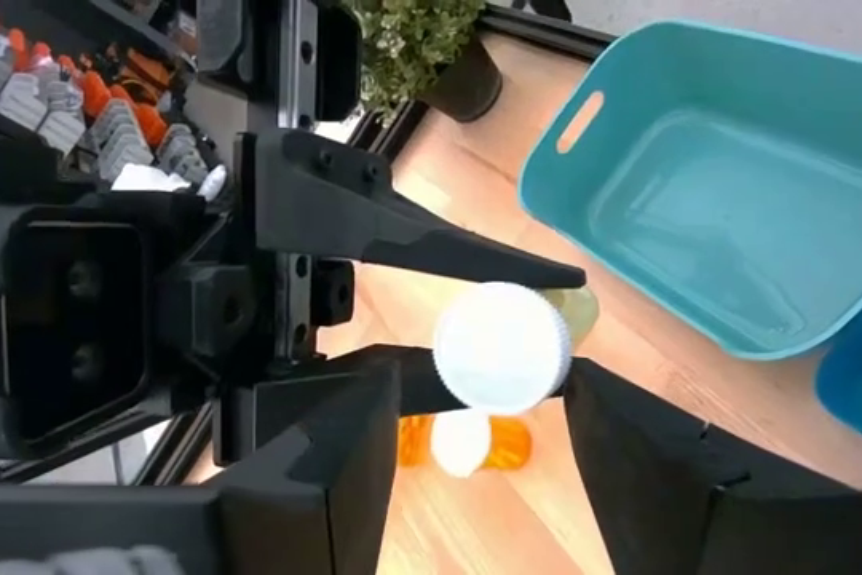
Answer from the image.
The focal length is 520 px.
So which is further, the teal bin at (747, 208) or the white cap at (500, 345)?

the teal bin

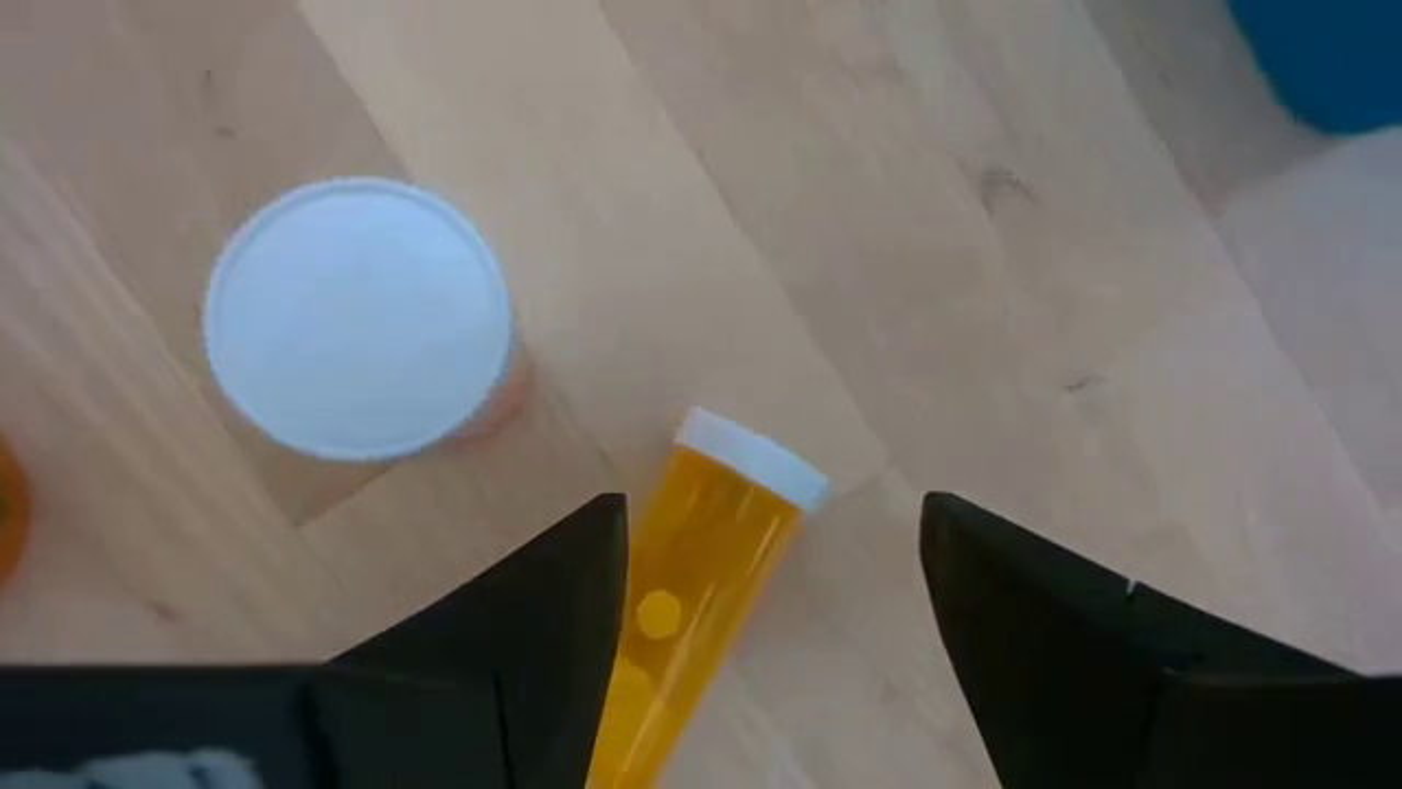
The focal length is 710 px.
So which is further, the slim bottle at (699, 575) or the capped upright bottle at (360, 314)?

the slim bottle

